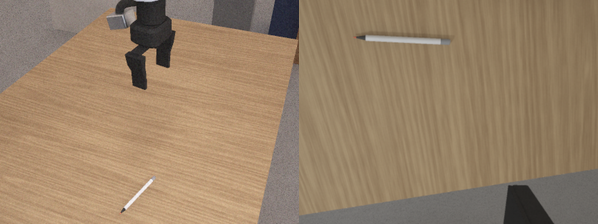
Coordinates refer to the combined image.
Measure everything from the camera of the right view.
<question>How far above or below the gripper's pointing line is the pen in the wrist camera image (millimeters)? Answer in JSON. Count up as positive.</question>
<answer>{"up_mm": 24}</answer>
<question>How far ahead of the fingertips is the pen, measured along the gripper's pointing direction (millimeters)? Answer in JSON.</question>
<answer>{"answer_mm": 293}</answer>
